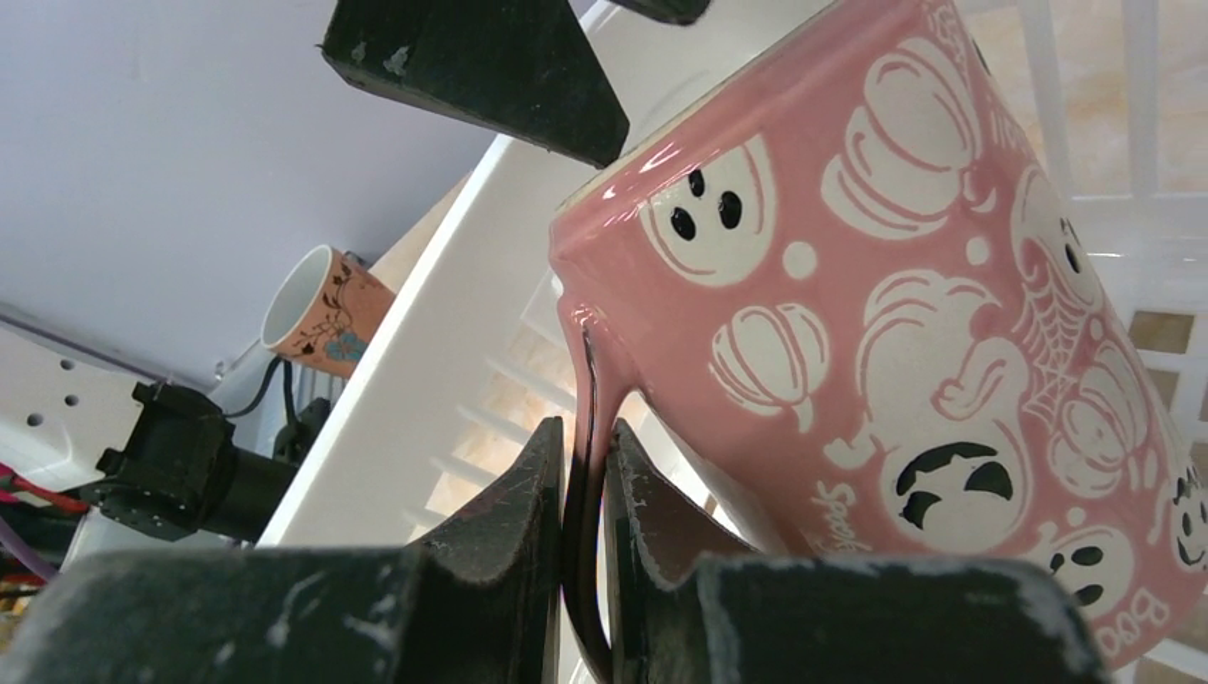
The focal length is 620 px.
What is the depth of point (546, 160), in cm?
22.2
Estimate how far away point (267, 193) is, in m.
0.62
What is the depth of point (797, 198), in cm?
8.7
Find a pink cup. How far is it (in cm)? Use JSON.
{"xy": [824, 270], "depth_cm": 8.9}
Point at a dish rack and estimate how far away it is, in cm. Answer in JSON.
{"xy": [463, 374], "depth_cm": 21.9}
